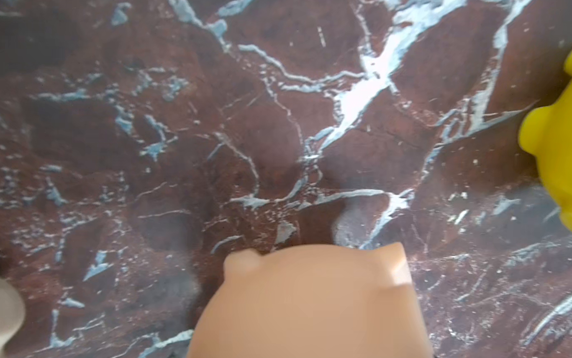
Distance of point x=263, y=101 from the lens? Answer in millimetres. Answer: 140
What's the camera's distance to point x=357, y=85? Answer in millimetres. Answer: 150
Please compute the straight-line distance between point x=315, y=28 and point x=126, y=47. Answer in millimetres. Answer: 82
